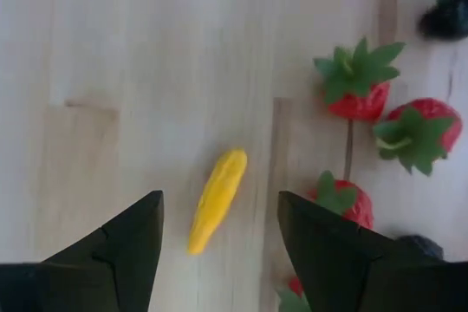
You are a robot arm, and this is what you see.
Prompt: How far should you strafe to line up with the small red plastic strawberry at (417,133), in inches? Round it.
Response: right 4 inches

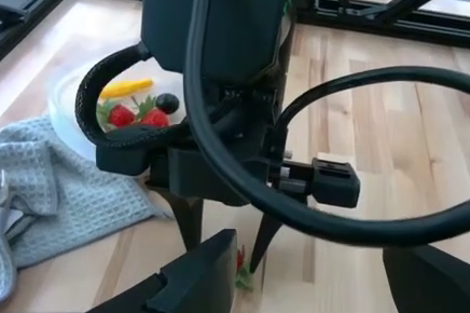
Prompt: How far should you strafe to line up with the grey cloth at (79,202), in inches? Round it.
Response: left 8 inches

